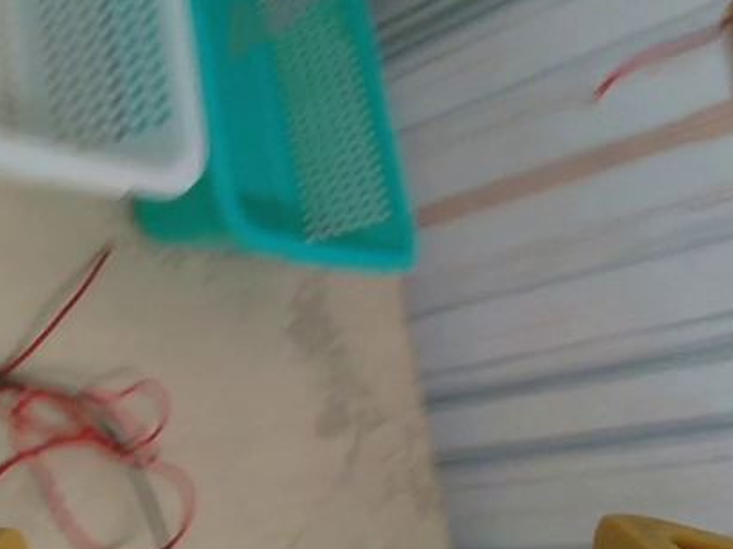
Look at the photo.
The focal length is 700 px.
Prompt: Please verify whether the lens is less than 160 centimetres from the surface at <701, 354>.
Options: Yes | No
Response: Yes

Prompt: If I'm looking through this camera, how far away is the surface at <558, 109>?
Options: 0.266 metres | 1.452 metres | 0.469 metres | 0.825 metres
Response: 0.825 metres

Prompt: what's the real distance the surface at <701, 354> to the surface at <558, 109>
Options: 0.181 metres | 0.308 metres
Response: 0.308 metres

